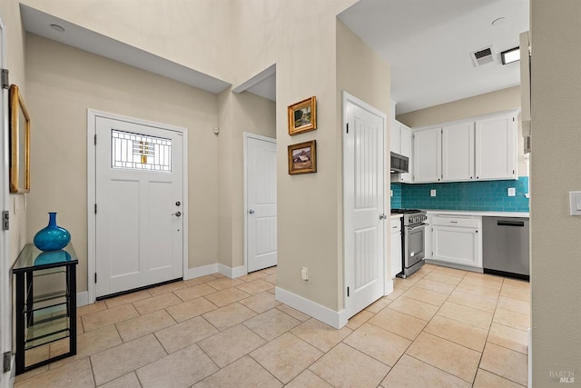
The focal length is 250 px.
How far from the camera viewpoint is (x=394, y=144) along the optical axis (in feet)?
13.3

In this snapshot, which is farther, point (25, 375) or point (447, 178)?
point (447, 178)

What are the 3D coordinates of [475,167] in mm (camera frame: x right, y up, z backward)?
(2961, 422, -4031)

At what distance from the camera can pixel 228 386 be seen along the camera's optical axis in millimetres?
1538

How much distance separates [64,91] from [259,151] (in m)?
2.33

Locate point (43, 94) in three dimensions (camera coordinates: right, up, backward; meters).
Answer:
(-2.48, 0.99, -2.52)

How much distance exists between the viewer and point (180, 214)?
3459 mm

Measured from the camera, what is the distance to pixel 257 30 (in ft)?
10.3

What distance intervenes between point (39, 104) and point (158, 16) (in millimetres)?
1568

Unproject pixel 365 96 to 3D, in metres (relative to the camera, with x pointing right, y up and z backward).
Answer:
(0.79, 1.03, -2.66)

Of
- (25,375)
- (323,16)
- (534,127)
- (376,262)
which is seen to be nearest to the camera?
(534,127)

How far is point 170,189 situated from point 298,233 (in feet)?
6.31

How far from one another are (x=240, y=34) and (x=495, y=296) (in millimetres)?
4555

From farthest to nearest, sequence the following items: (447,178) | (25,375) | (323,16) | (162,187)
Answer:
(447,178) → (162,187) → (323,16) → (25,375)

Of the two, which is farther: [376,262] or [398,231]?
[398,231]

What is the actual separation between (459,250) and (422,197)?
126 cm

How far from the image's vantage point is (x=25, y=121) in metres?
2.08

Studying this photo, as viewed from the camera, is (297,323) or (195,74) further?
(195,74)

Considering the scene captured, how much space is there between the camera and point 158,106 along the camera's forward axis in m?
3.30

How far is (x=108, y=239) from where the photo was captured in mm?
2895

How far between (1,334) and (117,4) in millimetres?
3038

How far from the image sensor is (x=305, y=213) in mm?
2520

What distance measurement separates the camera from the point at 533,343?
1.24 m
